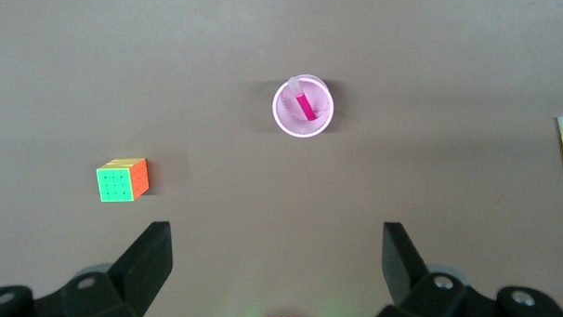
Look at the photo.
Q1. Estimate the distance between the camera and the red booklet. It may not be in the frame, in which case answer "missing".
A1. missing

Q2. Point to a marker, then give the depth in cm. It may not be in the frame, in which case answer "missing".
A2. (303, 102), 55.7 cm

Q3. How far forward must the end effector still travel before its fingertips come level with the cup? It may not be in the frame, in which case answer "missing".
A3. 39.7 cm.

